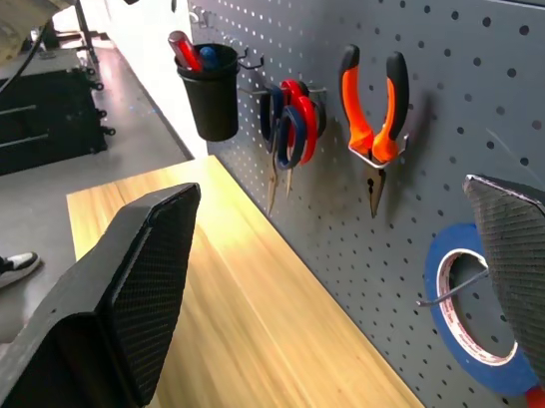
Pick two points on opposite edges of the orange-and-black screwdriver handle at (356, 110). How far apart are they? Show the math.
Physical span ≈ 8.4 cm
Edge pixels: (346, 46), (363, 155)
Span in pixels = √((363 - 346)² + (155 - 46)²) = 110 px
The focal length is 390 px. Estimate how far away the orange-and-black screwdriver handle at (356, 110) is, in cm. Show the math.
Distance = focal length · physical span / span in pixels = 390 · 8.4 / 110 = 29.8 cm
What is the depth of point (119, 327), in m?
0.061
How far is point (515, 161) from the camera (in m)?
0.231
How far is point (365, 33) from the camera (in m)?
0.312
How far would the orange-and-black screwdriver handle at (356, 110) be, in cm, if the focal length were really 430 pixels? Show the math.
Distance = focal length · physical span / span in pixels = 430 · 8.4 / 110 = 32.8 cm
